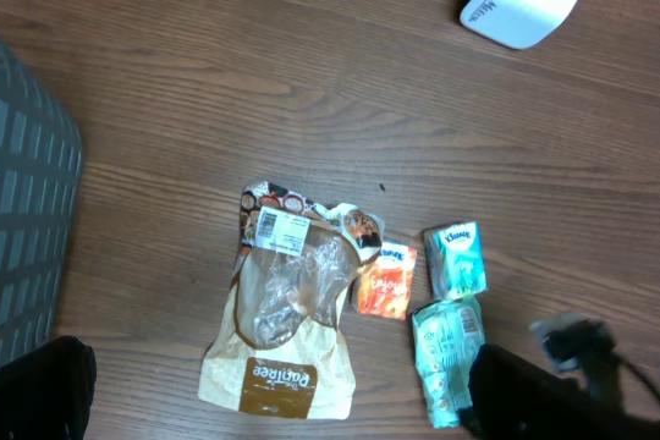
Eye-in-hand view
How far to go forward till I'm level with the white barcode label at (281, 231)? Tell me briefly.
Estimated 10.4 inches.

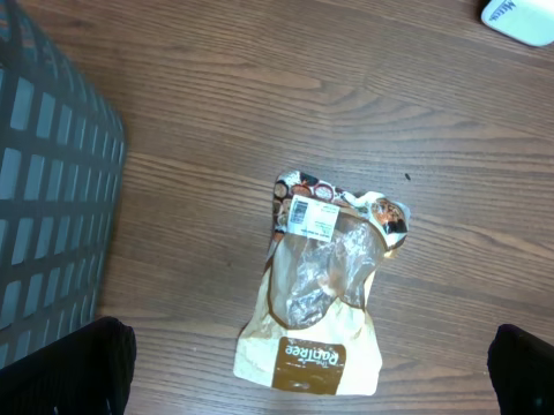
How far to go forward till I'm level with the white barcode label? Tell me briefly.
Estimated 10.5 inches.

